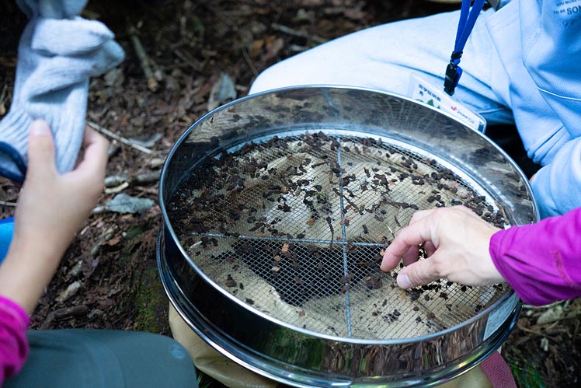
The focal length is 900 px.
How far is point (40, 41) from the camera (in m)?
0.83
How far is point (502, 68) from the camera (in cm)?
97.8
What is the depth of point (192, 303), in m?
0.83
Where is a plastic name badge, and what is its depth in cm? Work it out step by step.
Pixel: (444, 103)
Edges: (410, 82), (485, 127)
Size in the image = √((485 - 410)² + (127 - 82)²) = 87 px
Real size ≈ 9.5 cm
Depth = focal length · real size / size in the image = 900 · 9.5 / 87 = 98.3 cm
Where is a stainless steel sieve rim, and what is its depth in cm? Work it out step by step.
Pixel: (271, 318)
Edges: (168, 156), (479, 318)
Size in the image = √((479 - 168)² + (318 - 156)²) = 351 px
Real size ≈ 30.3 cm
Depth = focal length · real size / size in the image = 900 · 30.3 / 351 = 77.7 cm
